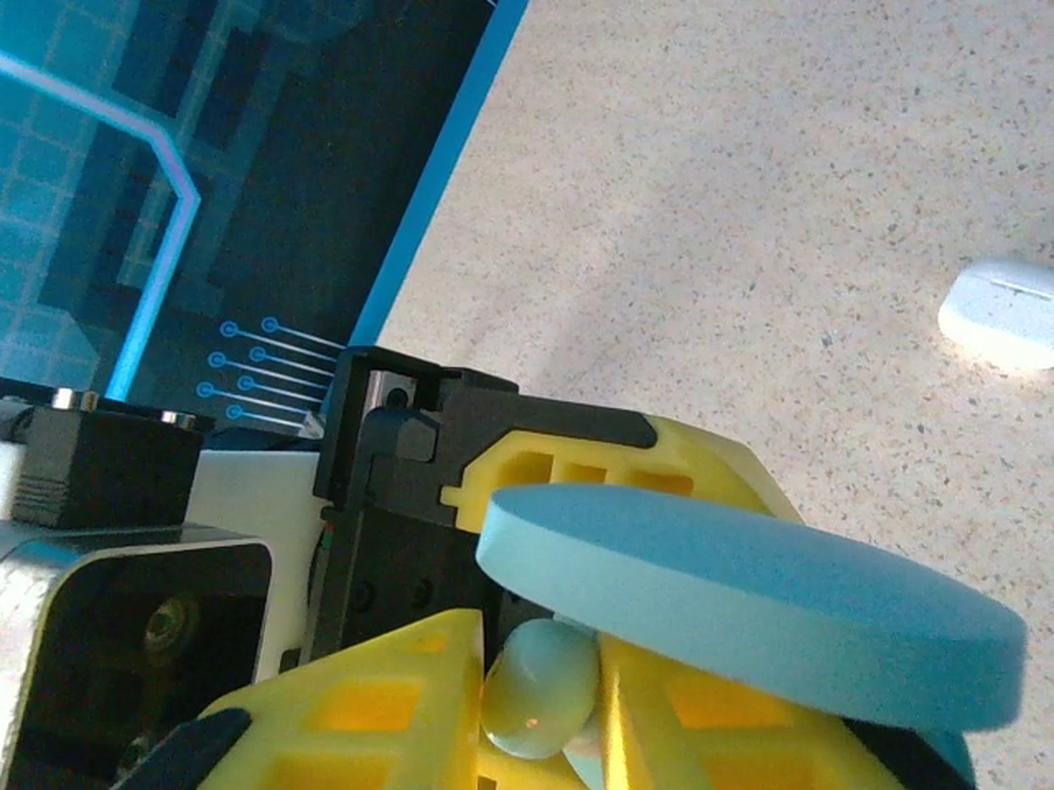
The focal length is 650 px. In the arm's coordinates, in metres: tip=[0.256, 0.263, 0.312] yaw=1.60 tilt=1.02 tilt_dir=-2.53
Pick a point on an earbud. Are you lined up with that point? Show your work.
Earbud: at (540, 692)
Going straight down, the gripper lands at: (539, 640)
Offset right in the picture: about 0.009 m
Offset up in the picture: about -0.005 m
Picture right, in the arm's axes = (cos(yaw), sin(yaw)) = (cos(1.60), sin(1.60)) = (-0.029, 1.000)
Picture up, in the arm's axes = (-sin(yaw), cos(yaw)) = (-1.000, -0.029)
Move = offset right * picture right + offset up * picture up = 0.009 * (-0.029, 1.000) + (-0.005) * (-1.000, -0.029) = (0.005, 0.009) m
Target = tip + move = (0.256, 0.263) + (0.005, 0.009) = (0.261, 0.272) m
Distance to move = sqrt(0.005^2 + 0.009^2) = 0.010 m
Lined up (within 0.02 m)? 0.010 < 0.02, so yes
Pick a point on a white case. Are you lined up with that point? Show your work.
White case: at (1002, 313)
Going straight down, the gripper lands at: (539, 640)
Offset right in the picture: about 0.048 m
Offset up in the picture: about 0.141 m
Picture right, in the arm's axes = (cos(yaw), sin(yaw)) = (cos(1.60), sin(1.60)) = (-0.029, 1.000)
Picture up, in the arm's axes = (-sin(yaw), cos(yaw)) = (-1.000, -0.029)
Move = offset right * picture right + offset up * picture up = 0.048 * (-0.029, 1.000) + 0.141 * (-1.000, -0.029) = (-0.142, 0.044) m
Target = tip + move = (0.256, 0.263) + (-0.142, 0.044) = (0.114, 0.307) m
Distance to move = sqrt((-0.142)^2 + 0.044^2) = 0.149 m
Lined up (within 0.02 m)? 0.149 >= 0.02, so no
